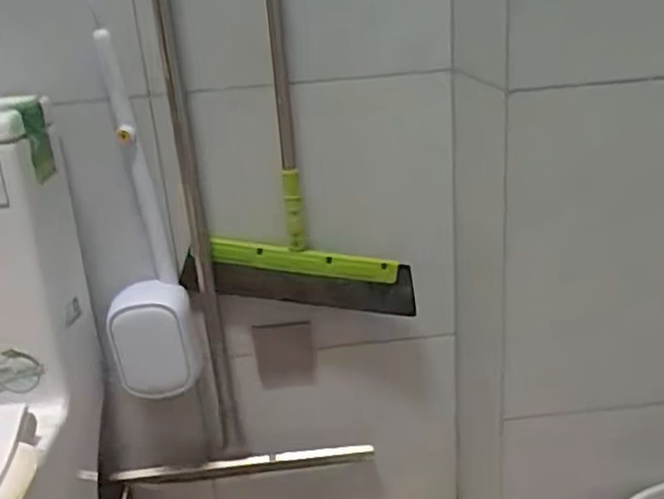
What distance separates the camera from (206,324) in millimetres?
965

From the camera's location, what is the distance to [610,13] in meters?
0.655

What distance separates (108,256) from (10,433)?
0.304 m

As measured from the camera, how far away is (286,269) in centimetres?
93.2

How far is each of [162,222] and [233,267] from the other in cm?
11.1

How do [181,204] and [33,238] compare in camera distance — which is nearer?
[33,238]

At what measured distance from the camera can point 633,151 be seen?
0.808 m

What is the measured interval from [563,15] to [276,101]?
33.5 cm

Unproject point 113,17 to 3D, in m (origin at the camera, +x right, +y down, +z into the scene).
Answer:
(-0.259, -0.276, 0.815)

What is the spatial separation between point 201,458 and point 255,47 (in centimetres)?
60.9

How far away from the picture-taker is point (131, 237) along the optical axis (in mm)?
922

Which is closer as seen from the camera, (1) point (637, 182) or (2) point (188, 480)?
(1) point (637, 182)

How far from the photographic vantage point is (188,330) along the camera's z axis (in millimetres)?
882

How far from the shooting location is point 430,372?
1.040 metres

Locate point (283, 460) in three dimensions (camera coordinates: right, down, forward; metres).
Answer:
(-0.073, 0.316, 1.030)

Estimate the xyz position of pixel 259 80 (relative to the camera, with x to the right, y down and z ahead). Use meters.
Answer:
(-0.082, -0.191, 0.777)

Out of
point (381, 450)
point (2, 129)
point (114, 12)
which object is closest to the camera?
point (2, 129)

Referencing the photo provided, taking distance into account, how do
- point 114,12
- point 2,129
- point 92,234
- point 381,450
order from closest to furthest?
point 2,129 < point 114,12 < point 92,234 < point 381,450

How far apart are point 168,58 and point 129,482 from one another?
2.078ft

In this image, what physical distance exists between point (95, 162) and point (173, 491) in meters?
0.528

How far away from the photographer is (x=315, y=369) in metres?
0.993

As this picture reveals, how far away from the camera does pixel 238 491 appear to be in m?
1.074

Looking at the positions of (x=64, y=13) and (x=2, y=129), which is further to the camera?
(x=64, y=13)
